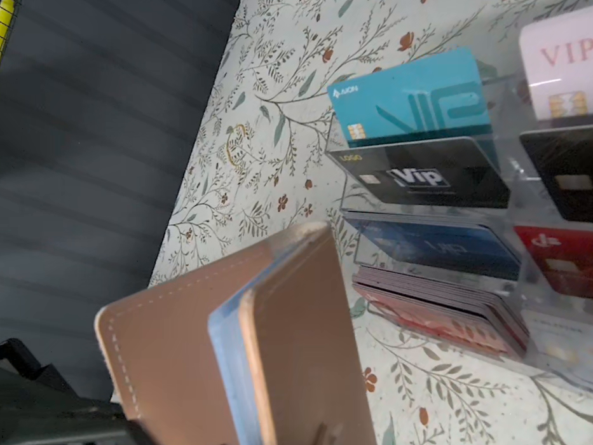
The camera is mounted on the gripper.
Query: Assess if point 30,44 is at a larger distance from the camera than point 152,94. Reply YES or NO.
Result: NO
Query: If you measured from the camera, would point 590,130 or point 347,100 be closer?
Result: point 590,130
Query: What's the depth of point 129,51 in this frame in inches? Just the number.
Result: 26
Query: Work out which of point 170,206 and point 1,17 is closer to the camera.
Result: point 1,17
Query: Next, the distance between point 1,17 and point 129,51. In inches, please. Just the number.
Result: 9
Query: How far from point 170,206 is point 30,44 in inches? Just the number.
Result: 11
